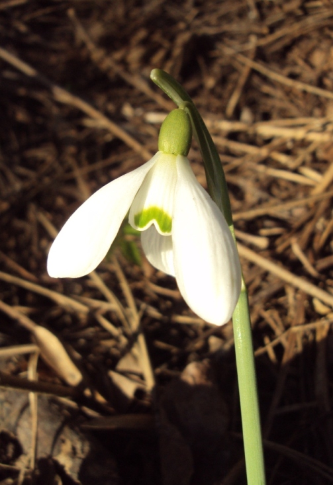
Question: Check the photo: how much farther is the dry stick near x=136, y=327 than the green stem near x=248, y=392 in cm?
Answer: 4.3

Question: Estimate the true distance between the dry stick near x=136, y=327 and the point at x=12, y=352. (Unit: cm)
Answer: 2.5

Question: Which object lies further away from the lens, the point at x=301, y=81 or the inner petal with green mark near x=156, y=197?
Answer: point at x=301, y=81

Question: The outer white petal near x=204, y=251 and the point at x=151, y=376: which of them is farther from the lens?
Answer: point at x=151, y=376

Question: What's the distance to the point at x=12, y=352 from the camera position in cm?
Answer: 12.3

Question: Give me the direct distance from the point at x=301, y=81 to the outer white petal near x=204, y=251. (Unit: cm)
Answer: 10.6

